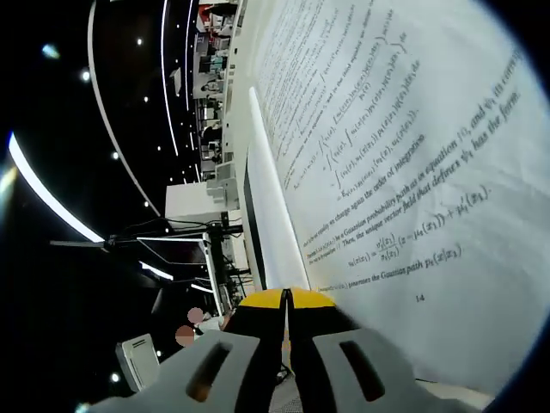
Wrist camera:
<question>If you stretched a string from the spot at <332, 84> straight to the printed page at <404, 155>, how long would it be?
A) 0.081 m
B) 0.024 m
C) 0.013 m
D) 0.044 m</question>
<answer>D</answer>
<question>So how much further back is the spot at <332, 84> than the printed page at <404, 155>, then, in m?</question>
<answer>0.022 m</answer>
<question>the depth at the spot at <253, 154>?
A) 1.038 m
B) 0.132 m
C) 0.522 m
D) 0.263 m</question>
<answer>D</answer>
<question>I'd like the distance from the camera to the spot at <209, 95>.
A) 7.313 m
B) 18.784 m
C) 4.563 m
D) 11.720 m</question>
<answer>C</answer>
